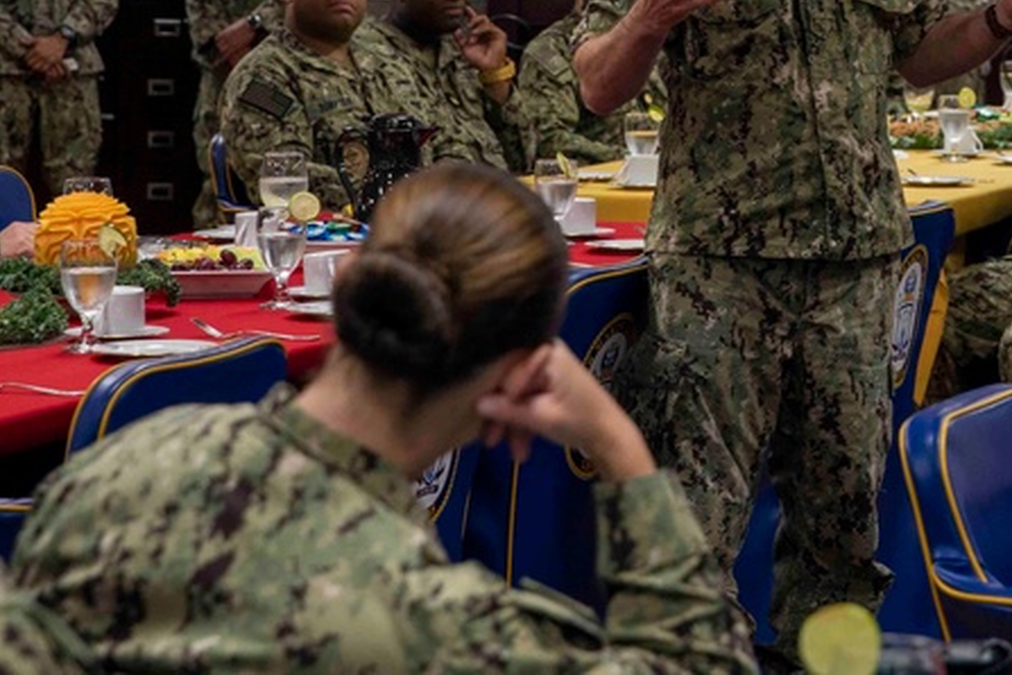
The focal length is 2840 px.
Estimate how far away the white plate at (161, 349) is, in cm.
438.3
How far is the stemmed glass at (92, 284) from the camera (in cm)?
443.0
